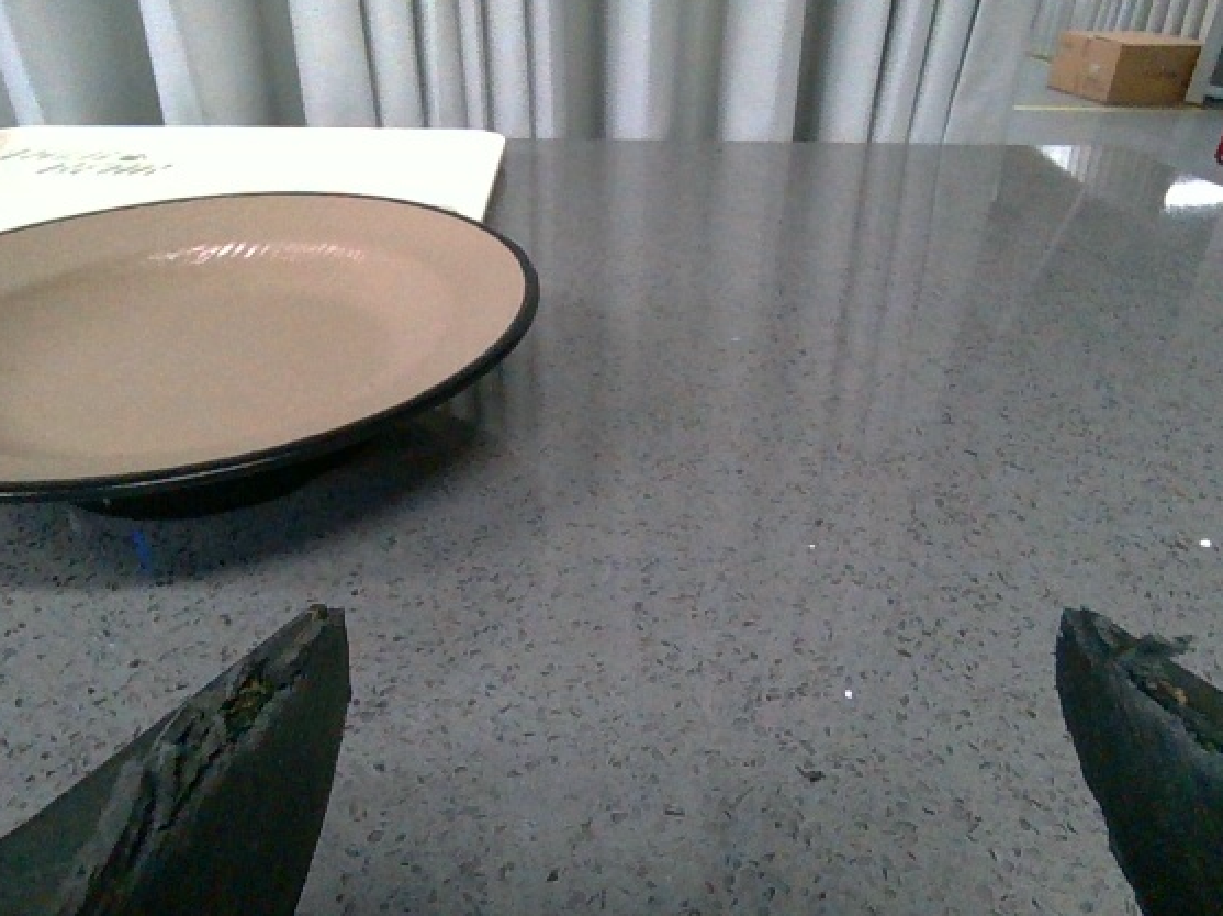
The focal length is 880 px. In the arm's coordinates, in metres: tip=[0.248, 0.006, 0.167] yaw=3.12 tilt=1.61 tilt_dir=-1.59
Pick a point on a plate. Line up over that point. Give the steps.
Plate: at (132, 350)
Where the gripper would land: below the picture
Offset right in the picture ≈ -0.175 m
Offset up in the picture ≈ 0.200 m
Picture right, in the arm's axes = (cos(yaw), sin(yaw)) = (cos(3.12), sin(3.12)) = (-1.000, 0.022)
Picture up, in the arm's axes = (-sin(yaw), cos(yaw)) = (-0.022, -1.000)
Move = offset right × picture right + offset up × picture up = -0.175 × (-1.000, 0.022) + 0.200 × (-0.022, -1.000) = (0.171, -0.204) m
Goal = tip + move = (0.248, 0.006) + (0.171, -0.204) = (0.419, -0.198) m
Length of the move = √(0.171² + (-0.204)²) = 0.266 m
Lined up before the move (within 0.02 m)? 0.266 ≥ 0.02, so no
